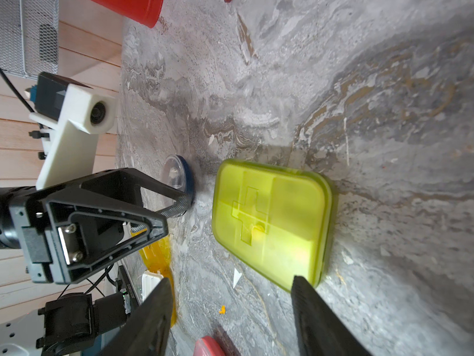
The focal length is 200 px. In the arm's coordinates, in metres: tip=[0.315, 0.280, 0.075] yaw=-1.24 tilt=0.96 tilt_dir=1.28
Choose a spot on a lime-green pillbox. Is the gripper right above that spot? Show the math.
Lime-green pillbox: pixel (271, 218)
Where the gripper would land: (286, 265)
Gap right in the image ≈ -0.010 m
Gap up in the image ≈ 0.026 m
Image right, in the arm's axes = (cos(yaw), sin(yaw)) = (cos(-1.24), sin(-1.24)) = (0.325, -0.946)
Image up, in the arm's axes = (-sin(yaw), cos(yaw)) = (0.946, 0.325)
Move = gap right × image right + gap up × image up = -0.010 × (0.325, -0.946) + 0.026 × (0.946, 0.325) = (0.021, 0.018) m
Goal = tip + move = (0.315, 0.280) + (0.021, 0.018) = (0.336, 0.298) m
Distance to move = √(0.021² + 0.018²) = 0.028 m
Lined up (within 0.02 m)? 0.028 ≥ 0.02, so no
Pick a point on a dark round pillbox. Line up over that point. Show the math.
Dark round pillbox: pixel (176, 176)
Where the gripper would land: (286, 265)
Gap right in the image ≈ -0.166 m
Gap up in the image ≈ 0.055 m
Image right, in the arm's axes = (cos(yaw), sin(yaw)) = (cos(-1.24), sin(-1.24)) = (0.325, -0.946)
Image up, in the arm's axes = (-sin(yaw), cos(yaw)) = (0.946, 0.325)
Move = gap right × image right + gap up × image up = -0.166 × (0.325, -0.946) + 0.055 × (0.946, 0.325) = (-0.002, 0.175) m
Goal = tip + move = (0.315, 0.280) + (-0.002, 0.175) = (0.313, 0.455) m
Distance to move = √((-0.002)² + 0.175²) = 0.175 m
Lined up before moving (within 0.02 m)? 0.175 ≥ 0.02, so no
